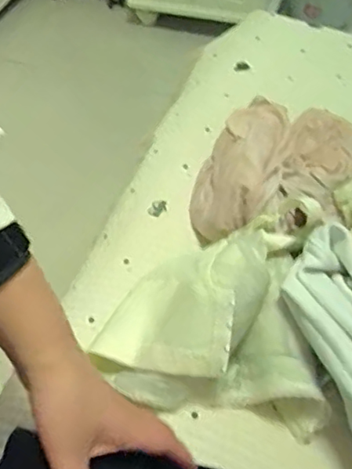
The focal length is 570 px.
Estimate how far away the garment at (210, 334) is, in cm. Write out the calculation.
Opposite edges: (89, 352), (312, 352)
True size ≈ 19.3 cm
Size in the image = 312 - 89 = 223 px
Depth = focal length · true size / size in the image = 570 · 19.3 / 223 = 49.3 cm
